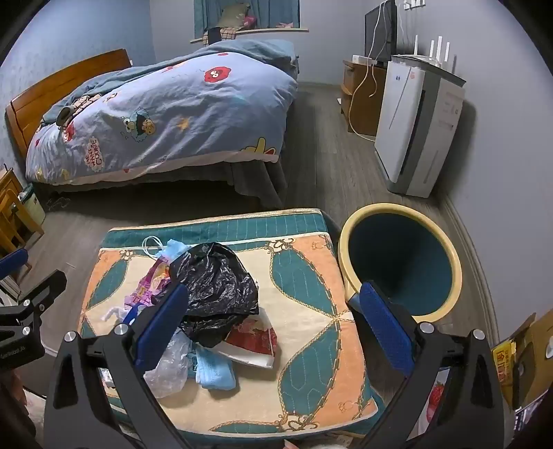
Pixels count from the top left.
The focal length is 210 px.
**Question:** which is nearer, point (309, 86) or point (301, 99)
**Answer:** In the depth comparison of point (309, 86) and point (301, 99), the closer one is point (301, 99).

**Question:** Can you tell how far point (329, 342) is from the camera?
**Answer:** The camera is separated from point (329, 342) by 26cm.

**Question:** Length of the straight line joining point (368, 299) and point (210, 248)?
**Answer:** A straight line from point (368, 299) to point (210, 248) would be 22cm long.

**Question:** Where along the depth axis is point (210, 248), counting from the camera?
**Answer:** The camera's distance to point (210, 248) comes out to 27cm.

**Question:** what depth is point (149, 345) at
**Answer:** The camera's distance to point (149, 345) comes out to 6cm.

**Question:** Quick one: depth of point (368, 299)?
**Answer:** From where the picture was taken, point (368, 299) is about 10cm away.

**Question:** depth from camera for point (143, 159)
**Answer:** Looking through the camera, point (143, 159) is about 58cm away.

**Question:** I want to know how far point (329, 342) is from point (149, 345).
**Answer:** The distance of point (329, 342) from point (149, 345) is about 26cm.

